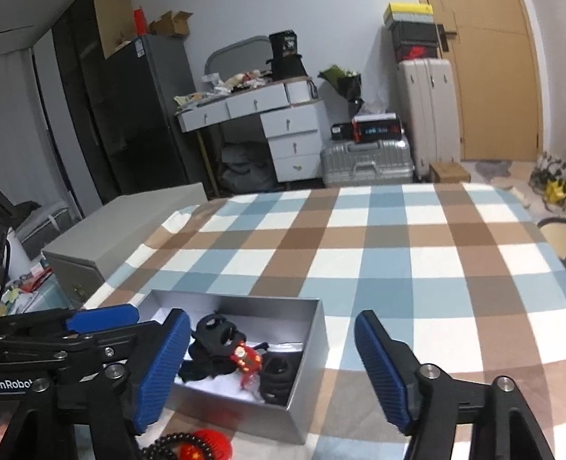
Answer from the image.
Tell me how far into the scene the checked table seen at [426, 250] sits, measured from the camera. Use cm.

32.9

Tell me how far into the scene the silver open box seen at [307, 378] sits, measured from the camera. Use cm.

16.7

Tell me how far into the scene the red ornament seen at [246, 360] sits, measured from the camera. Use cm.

20.9

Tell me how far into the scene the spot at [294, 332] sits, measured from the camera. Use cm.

23.5

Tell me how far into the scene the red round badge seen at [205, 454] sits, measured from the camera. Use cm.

14.8

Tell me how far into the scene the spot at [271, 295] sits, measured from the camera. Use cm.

32.5

